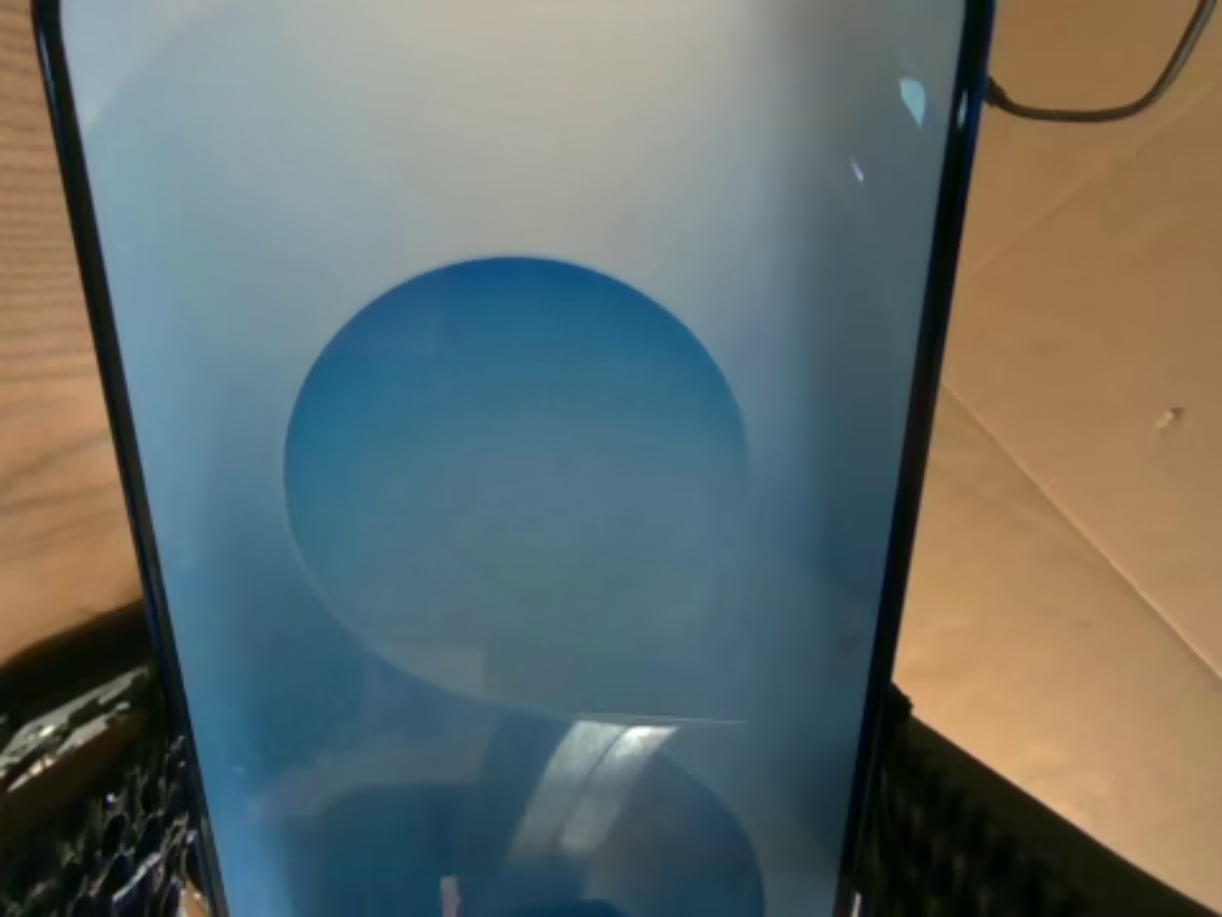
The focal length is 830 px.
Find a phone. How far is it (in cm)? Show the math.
Location: (515, 245)
Edge pixels: (120, 458), (922, 458)
Span in the image = 922 − 120 = 802 px
Real span ≈ 7.8 cm
Distance = focal length × real span ÷ span in the image = 830 × 7.8 ÷ 802 = 8.1 cm
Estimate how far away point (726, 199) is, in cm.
7.2
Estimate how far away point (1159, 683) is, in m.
0.727
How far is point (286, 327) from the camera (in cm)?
7.5
